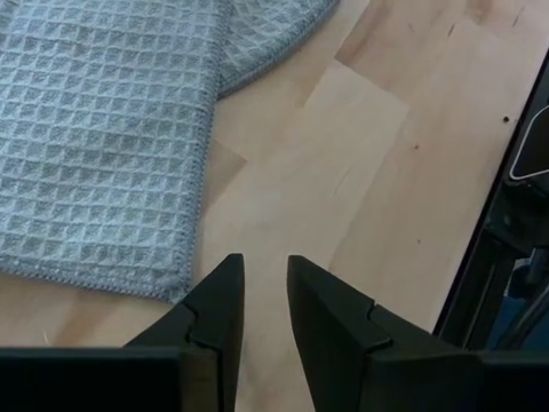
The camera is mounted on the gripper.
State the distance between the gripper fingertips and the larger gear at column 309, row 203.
Not in view.
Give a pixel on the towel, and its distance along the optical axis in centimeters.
column 33, row 149, 14.5 cm
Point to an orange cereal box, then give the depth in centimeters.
Not in view.
